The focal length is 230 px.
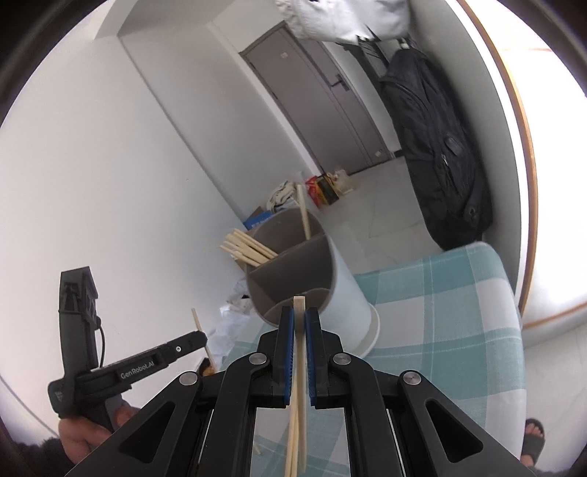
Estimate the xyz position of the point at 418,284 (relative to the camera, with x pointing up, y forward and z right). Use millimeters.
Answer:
(-44, 289, 170)

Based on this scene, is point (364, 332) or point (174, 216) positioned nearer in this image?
point (364, 332)

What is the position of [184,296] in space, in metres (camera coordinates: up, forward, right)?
(-0.224, 1.058, -0.605)

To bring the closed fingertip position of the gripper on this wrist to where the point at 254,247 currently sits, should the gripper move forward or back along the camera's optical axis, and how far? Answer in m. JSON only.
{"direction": "forward", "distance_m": 0.144}

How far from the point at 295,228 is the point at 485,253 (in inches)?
10.75

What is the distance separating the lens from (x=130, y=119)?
884 millimetres

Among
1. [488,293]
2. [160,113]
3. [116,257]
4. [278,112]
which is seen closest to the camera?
[488,293]

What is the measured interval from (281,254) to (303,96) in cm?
251.1

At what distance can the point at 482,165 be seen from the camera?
311 mm

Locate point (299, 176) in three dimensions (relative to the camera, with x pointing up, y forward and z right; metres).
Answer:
(0.827, 2.324, -0.001)

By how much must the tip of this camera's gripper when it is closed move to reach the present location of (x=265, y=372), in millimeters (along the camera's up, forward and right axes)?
(-8, -54, -14)

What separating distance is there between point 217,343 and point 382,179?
1.802 meters

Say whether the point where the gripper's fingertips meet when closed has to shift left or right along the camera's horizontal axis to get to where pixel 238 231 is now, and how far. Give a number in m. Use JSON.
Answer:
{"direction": "left", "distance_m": 0.077}

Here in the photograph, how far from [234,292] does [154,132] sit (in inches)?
44.91

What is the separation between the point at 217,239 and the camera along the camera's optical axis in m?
1.306

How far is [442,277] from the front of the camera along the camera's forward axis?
0.269 m

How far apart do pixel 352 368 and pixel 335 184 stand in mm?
2086

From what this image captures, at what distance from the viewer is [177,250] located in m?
1.081

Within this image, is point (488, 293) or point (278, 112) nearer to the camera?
point (488, 293)

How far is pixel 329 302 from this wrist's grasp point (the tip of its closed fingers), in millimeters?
78

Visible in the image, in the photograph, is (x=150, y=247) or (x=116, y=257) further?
(x=150, y=247)

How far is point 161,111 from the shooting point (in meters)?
1.069

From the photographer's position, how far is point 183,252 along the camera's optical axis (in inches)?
43.69

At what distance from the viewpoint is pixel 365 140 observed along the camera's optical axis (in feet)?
7.177

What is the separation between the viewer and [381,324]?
0.274 m

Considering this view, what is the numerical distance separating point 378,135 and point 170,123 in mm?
2006

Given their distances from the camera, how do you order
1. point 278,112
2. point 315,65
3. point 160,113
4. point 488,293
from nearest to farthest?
point 488,293 → point 160,113 → point 315,65 → point 278,112
